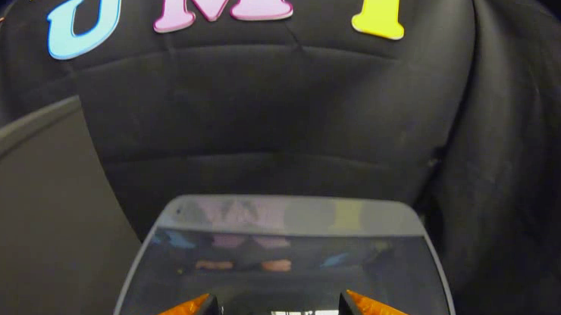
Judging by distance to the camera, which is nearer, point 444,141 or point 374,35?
point 374,35

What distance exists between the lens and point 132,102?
0.578m

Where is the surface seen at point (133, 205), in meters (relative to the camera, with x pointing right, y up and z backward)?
(-0.493, -0.163, -0.716)

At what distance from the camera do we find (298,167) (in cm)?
69.0

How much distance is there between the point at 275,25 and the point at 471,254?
885mm

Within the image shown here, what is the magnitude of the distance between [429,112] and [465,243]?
0.461 m

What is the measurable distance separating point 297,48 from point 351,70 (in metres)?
0.147

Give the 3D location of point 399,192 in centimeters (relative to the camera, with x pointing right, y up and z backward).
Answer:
(39.0, -11.8, -74.4)

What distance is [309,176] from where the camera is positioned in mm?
703

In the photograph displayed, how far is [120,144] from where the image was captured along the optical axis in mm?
624

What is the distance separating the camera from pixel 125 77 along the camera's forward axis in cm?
54.5

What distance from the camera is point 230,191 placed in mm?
709

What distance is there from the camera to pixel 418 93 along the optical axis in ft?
1.986

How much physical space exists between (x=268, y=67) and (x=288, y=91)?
8.6cm

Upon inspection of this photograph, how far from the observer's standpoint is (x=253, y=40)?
1.772 ft

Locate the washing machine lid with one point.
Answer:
(284, 260)
